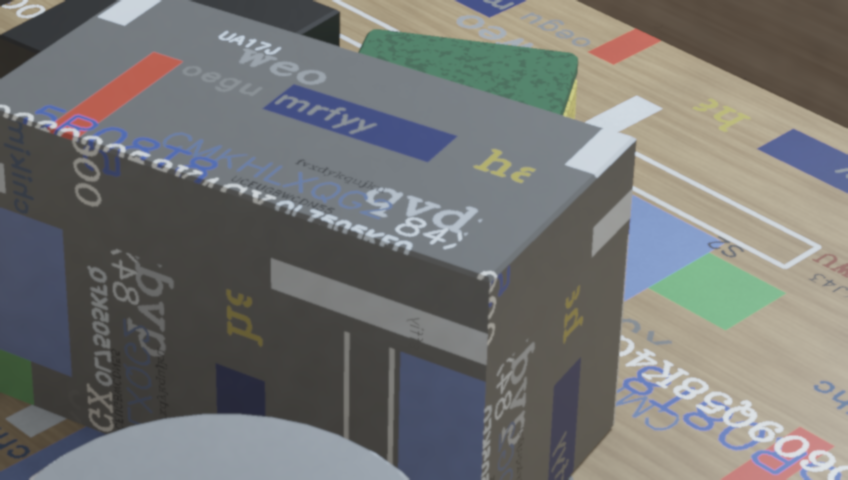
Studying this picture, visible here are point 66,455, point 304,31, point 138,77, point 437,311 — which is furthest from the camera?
point 304,31

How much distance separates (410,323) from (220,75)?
0.272 feet

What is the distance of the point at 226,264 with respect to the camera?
541 mm

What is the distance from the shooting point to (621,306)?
0.575 metres

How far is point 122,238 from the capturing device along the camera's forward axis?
554 mm

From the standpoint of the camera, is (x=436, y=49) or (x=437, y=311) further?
(x=436, y=49)

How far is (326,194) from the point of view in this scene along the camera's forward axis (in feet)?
1.740

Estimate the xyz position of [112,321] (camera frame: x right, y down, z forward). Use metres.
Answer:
(-0.068, 0.018, 0.568)

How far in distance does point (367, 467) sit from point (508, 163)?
0.481ft

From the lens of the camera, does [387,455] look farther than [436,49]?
No

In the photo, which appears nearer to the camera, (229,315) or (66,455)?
(66,455)

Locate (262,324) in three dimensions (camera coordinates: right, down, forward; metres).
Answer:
(-0.034, 0.018, 0.544)

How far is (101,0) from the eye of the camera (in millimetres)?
682

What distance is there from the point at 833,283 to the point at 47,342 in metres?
0.197

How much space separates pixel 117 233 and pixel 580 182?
0.100 m

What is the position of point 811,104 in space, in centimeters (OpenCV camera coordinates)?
(15.7, -5.5, 105.6)

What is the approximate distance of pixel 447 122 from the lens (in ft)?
1.822

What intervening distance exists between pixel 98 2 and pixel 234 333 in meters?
0.162

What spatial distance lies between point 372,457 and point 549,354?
0.141 meters

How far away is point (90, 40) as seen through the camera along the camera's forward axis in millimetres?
582

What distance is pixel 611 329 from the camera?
574mm

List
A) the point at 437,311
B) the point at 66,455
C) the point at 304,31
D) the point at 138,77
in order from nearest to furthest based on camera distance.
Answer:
the point at 66,455
the point at 437,311
the point at 138,77
the point at 304,31

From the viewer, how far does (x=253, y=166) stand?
53.9 centimetres
